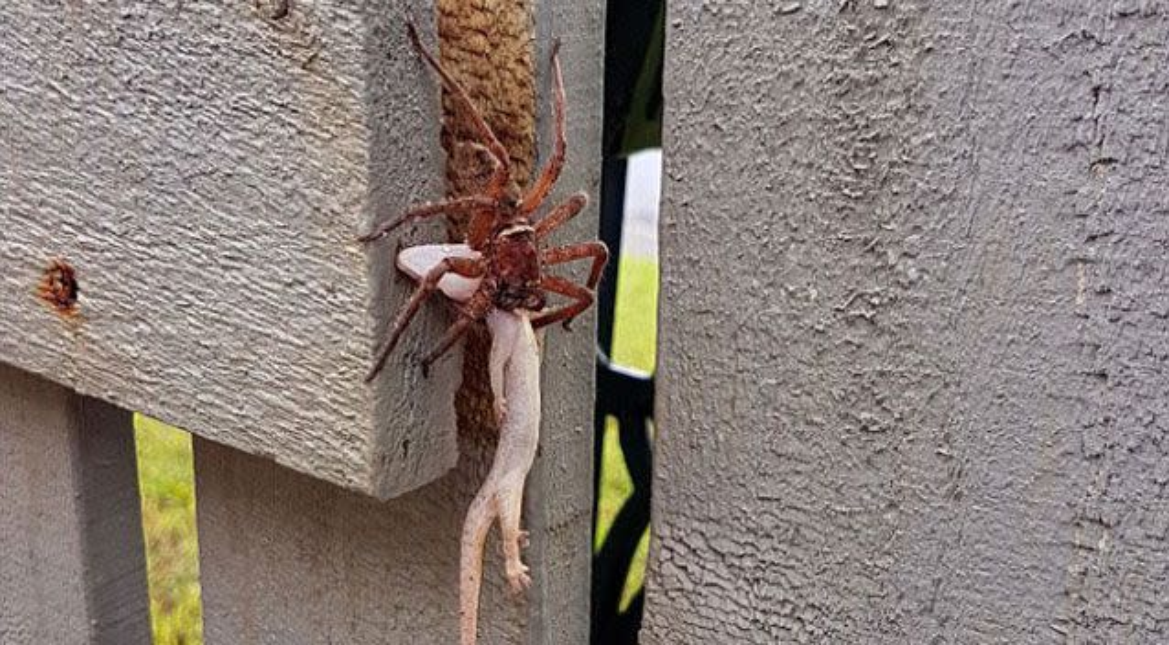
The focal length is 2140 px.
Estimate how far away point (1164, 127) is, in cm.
61.9
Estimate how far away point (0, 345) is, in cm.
86.8
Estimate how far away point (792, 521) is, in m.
0.721
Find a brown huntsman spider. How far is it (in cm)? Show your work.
Location: (501, 233)
Endpoints: (424, 372), (556, 46)
Size in the image = √((556 − 424)² + (372 − 46)²) = 352 px
Actual size ≈ 12.0 cm
Distance = focal length × actual size / size in the image = 2140 × 12.0 / 352 = 73.0 cm
